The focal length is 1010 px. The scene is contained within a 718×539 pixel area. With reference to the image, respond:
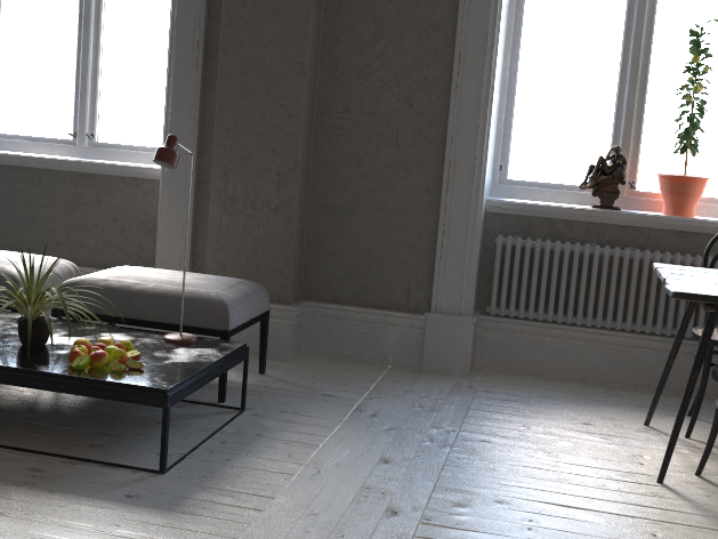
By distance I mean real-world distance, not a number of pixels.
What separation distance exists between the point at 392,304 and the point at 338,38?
1.40 metres

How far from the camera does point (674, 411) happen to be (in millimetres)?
4831

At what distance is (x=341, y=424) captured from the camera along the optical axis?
419 centimetres

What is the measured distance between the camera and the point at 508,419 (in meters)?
4.46

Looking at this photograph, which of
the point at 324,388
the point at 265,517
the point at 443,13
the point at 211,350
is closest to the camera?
the point at 265,517

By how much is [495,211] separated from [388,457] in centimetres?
188

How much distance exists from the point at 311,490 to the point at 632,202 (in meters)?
2.70

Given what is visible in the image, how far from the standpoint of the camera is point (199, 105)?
5.31 metres

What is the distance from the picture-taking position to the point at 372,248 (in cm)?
524

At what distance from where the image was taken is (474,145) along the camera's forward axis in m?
5.04

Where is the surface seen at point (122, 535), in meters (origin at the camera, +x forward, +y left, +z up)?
(2.92, 0.68, -0.76)

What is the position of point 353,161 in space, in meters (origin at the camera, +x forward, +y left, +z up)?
(5.21, 0.03, 0.56)

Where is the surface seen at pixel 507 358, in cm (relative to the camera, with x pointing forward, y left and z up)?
(536, -78, -47)

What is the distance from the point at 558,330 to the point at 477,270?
533 mm

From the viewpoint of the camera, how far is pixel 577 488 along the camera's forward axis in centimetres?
365

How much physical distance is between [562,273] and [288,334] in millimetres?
1431

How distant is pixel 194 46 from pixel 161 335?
1.80m

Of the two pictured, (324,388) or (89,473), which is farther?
(324,388)

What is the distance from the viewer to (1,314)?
14.3 feet

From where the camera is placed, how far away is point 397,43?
509 centimetres

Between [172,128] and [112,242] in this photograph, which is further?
[112,242]

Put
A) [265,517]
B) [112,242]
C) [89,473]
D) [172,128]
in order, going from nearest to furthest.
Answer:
1. [265,517]
2. [89,473]
3. [172,128]
4. [112,242]

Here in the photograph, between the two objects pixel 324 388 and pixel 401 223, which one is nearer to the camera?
pixel 324 388
